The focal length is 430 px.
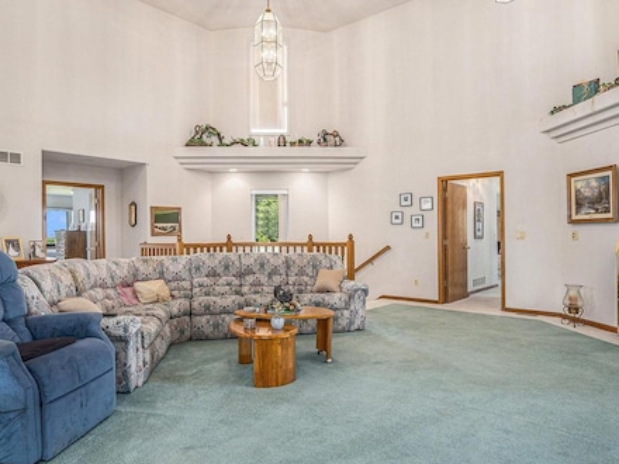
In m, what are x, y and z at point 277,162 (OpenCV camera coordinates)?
(-0.67, -1.43, 8.91)

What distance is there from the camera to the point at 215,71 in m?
9.42

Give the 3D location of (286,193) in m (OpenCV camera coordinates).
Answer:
(-0.54, -0.87, 9.72)

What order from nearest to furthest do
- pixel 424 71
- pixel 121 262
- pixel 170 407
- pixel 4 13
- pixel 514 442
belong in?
pixel 514 442 → pixel 170 407 → pixel 121 262 → pixel 4 13 → pixel 424 71

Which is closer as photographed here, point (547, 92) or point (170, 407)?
point (170, 407)

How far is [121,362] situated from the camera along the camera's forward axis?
3.42 meters

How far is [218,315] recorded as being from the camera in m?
5.36

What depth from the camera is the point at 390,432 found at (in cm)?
277

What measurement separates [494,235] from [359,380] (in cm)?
782

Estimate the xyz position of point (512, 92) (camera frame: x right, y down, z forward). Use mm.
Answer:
(3299, -2282, 7251)

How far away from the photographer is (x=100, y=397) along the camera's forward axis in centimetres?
286

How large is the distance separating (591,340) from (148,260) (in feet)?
18.3

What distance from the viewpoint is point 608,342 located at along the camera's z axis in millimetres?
5169

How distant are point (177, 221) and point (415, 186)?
479 centimetres

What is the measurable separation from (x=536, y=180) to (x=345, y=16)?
5.01 meters

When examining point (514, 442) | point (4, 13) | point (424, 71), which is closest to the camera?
point (514, 442)

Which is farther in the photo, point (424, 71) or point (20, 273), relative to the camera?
point (424, 71)

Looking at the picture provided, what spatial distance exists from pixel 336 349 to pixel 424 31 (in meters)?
6.36

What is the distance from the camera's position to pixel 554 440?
8.80 ft

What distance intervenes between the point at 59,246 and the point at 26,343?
629 cm

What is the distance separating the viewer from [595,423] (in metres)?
2.93

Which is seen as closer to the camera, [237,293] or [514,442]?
[514,442]

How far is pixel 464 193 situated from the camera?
28.9ft
